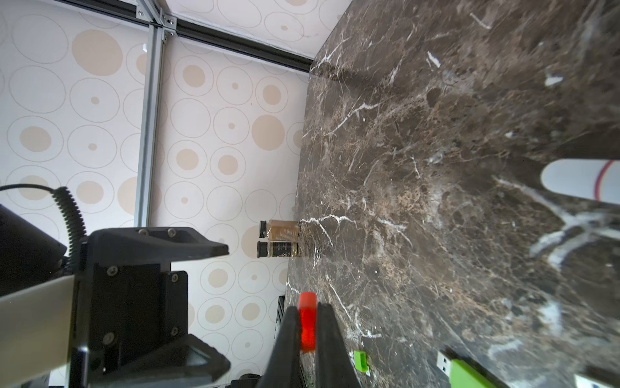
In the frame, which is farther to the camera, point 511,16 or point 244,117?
point 244,117

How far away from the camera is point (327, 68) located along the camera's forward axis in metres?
0.491

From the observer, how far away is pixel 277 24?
55.4cm

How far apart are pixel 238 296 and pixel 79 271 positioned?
0.636 metres

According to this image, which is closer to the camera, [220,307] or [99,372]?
[99,372]

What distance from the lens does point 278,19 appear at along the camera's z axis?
0.541 meters

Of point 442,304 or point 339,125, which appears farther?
point 339,125

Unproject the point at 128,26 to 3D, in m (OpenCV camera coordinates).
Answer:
(-0.471, -0.401, 0.562)

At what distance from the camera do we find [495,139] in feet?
0.489

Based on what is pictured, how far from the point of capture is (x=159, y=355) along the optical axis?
15.7 cm

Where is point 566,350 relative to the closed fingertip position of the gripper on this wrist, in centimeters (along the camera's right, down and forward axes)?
(12.9, 2.4, 1.4)

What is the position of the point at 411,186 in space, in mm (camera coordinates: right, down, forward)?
(103, -6, 218)

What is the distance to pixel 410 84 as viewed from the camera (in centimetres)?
23.3

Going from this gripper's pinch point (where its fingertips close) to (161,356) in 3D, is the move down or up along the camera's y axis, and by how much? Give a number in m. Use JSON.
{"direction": "down", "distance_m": 0.059}

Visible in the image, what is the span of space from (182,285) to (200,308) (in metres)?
0.607

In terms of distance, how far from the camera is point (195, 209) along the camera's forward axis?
654 millimetres

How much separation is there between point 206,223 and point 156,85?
0.374 metres

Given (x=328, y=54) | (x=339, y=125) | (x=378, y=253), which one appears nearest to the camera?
(x=378, y=253)

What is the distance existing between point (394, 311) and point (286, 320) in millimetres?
186

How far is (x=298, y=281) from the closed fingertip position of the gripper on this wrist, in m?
0.487

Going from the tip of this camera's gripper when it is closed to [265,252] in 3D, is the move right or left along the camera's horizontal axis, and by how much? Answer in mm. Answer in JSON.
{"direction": "left", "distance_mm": 117}

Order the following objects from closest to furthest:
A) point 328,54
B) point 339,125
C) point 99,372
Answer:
point 99,372
point 339,125
point 328,54

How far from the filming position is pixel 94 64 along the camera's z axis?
54.9cm

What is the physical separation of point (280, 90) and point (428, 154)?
0.601m

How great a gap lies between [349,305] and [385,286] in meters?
0.091

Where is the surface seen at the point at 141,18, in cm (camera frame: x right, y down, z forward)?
(-42.2, -40.6, 54.3)

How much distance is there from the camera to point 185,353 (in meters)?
0.161
